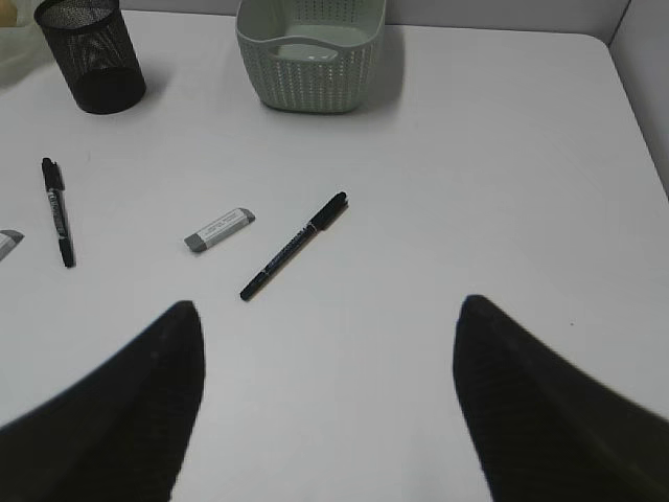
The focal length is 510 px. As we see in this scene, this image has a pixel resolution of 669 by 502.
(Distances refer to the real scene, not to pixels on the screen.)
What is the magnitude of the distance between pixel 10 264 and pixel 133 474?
43.4 cm

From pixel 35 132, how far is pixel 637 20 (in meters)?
0.69

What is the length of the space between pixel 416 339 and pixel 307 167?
207mm

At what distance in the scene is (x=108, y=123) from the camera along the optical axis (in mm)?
550

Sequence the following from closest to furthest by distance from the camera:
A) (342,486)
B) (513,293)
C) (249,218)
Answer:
1. (342,486)
2. (513,293)
3. (249,218)

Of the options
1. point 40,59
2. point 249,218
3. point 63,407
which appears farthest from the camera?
point 40,59

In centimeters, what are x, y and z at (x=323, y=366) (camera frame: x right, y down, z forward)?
(-1.0, 10.0, 38.0)

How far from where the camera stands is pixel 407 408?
1.184 feet

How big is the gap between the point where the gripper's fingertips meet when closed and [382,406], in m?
0.26

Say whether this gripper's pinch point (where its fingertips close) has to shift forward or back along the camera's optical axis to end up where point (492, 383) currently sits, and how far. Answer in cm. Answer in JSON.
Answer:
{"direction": "back", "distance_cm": 2.3}

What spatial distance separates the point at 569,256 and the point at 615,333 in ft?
0.24

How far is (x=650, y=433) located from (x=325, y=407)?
312 millimetres

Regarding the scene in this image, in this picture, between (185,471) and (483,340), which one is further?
(185,471)

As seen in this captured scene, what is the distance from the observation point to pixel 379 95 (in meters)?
0.58

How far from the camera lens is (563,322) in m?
0.40

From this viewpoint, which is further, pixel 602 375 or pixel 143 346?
pixel 602 375

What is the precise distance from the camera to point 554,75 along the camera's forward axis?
23.61 inches

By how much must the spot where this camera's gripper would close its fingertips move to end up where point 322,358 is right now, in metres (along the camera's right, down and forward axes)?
(-0.009, 0.069, 0.263)

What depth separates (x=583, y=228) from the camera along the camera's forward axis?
18.12 inches

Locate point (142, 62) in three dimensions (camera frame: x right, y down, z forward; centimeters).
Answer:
(-23.3, -20.4, 62.1)

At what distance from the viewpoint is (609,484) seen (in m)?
0.06

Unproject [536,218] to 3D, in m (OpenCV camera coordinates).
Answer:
(0.182, -0.012, 0.468)

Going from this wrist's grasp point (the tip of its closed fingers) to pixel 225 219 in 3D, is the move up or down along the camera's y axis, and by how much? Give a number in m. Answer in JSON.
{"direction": "up", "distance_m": 0.037}

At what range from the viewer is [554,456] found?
0.07 meters

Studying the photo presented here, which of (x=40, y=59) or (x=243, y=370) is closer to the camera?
(x=243, y=370)

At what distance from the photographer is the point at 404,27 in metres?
0.66

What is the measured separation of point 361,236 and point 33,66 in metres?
0.46
